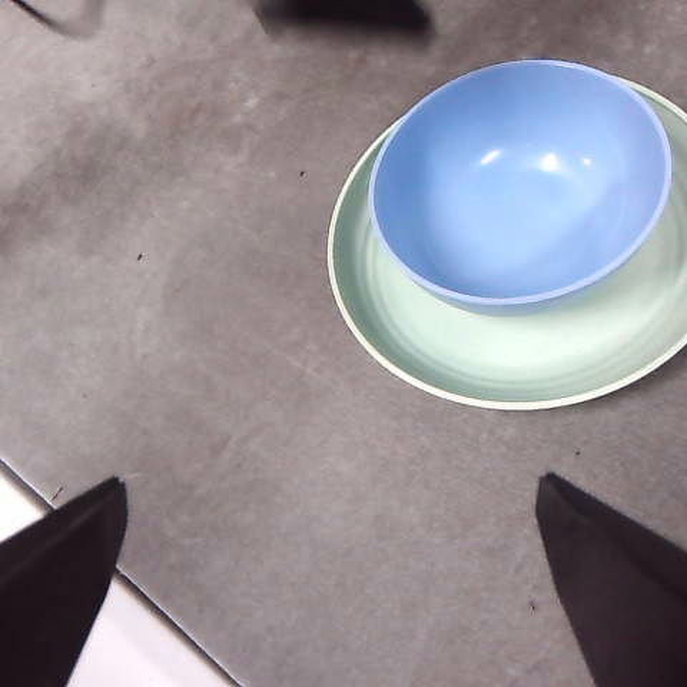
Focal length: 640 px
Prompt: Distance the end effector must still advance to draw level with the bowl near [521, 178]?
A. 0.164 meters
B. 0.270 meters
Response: B

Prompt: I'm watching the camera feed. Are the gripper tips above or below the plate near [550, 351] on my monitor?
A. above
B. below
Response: B

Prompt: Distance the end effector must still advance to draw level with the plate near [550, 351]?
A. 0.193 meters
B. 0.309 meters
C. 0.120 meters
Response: A

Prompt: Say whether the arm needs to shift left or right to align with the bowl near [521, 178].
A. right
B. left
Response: A

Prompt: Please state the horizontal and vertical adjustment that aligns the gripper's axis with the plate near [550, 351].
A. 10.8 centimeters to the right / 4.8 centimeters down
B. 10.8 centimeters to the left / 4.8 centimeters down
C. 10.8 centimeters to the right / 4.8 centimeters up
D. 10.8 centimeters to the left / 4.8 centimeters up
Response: A

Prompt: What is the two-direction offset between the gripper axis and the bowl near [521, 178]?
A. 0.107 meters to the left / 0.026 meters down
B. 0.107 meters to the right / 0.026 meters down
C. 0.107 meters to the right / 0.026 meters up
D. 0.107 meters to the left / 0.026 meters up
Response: C

